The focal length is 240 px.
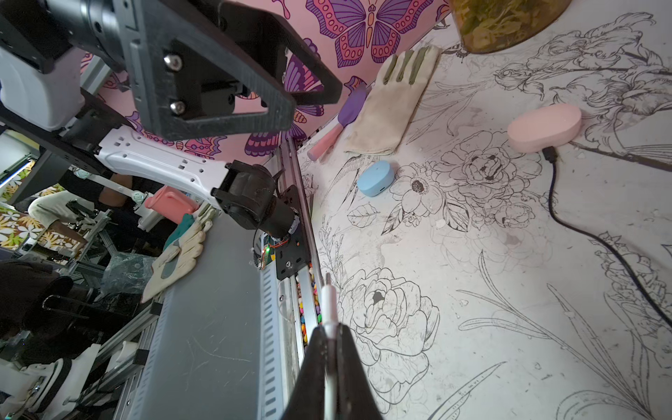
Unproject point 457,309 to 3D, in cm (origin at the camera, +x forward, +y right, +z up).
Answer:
(23.5, 12.7, -9.7)

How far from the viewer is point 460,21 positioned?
0.377 metres

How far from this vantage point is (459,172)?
30.8cm

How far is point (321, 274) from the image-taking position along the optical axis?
366 millimetres

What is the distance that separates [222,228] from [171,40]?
0.609 meters

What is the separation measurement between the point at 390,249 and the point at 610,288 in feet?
0.624

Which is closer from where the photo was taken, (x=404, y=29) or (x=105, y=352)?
(x=404, y=29)

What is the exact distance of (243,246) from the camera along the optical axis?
54.3 cm

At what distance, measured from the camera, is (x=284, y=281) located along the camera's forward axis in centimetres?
40.3

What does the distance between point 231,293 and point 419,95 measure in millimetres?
508

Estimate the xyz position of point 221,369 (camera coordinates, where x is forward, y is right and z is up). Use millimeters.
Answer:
(393, -181, -254)

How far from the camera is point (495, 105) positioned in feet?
1.062

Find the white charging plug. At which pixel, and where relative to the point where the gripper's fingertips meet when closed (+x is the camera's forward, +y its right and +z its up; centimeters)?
[328,296], offset (0.4, -0.1, 1.5)

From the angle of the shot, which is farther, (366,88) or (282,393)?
(366,88)

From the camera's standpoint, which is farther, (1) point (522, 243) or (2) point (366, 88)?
(2) point (366, 88)

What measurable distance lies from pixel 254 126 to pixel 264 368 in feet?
1.115

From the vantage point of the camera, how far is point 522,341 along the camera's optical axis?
19.7cm

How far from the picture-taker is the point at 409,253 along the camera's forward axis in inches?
11.62
